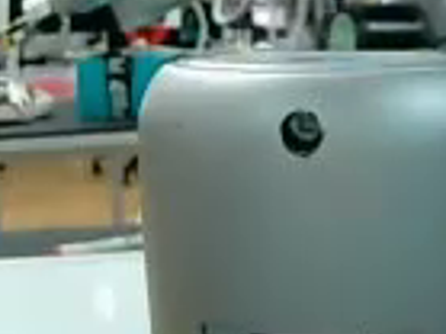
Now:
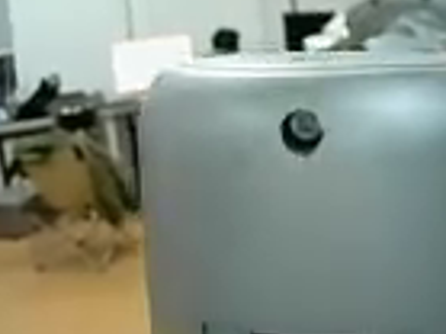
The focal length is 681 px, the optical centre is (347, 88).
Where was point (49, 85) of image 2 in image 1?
out of view
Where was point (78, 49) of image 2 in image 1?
out of view
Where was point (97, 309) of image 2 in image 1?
out of view
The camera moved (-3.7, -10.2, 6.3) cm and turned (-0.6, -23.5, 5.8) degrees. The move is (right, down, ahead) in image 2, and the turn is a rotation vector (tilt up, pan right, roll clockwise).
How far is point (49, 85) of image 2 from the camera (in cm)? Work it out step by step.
In image 1: out of view, so can't triangulate
Estimated depth ≈ 472.4 cm
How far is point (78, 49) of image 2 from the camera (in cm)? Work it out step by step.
In image 1: out of view, so can't triangulate
Estimated depth ≈ 491.8 cm
